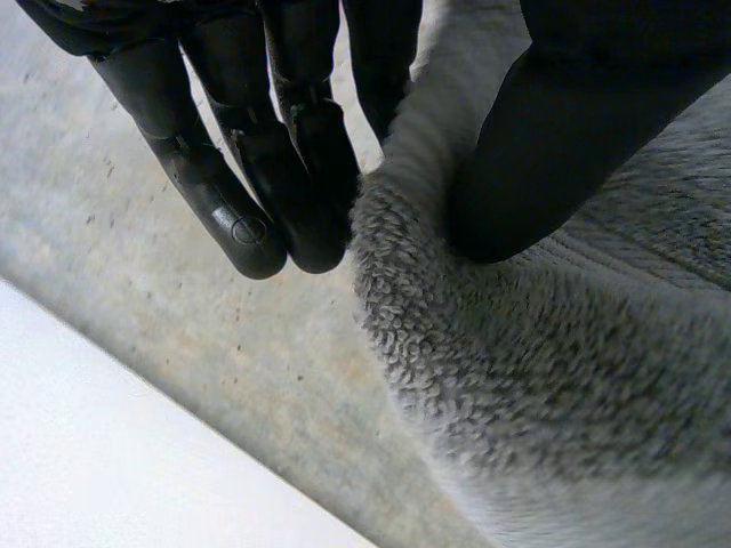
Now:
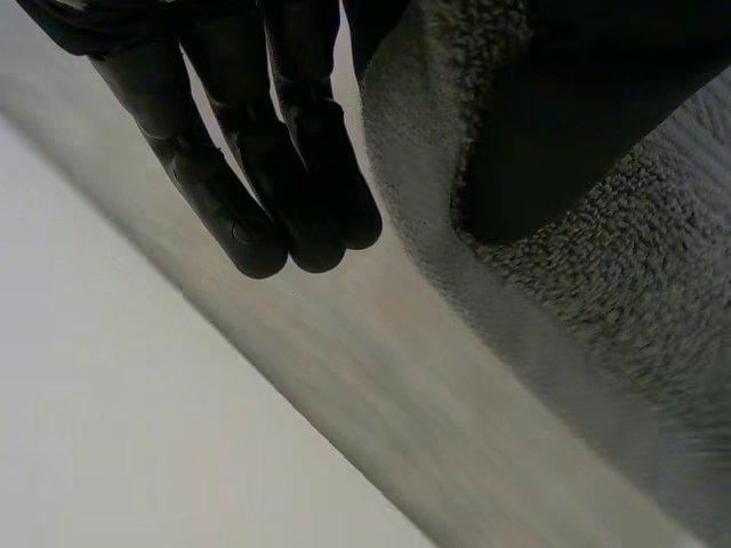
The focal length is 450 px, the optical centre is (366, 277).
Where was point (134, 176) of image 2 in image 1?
[93, 283]
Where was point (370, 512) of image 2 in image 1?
out of view
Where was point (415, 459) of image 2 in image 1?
[395, 502]
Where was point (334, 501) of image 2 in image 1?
out of view
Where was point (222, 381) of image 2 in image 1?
[204, 462]
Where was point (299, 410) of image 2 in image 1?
[282, 475]
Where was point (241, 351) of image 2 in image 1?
[218, 429]
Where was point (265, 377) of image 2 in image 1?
[245, 450]
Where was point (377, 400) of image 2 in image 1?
[351, 453]
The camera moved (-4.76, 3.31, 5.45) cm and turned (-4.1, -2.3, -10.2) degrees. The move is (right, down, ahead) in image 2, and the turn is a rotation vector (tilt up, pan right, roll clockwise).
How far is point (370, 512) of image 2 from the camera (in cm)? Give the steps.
In image 1: out of view, so can't triangulate
Depth ≈ 56.0 cm
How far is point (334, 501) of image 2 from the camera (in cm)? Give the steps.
In image 1: out of view, so can't triangulate
Depth ≈ 56.3 cm
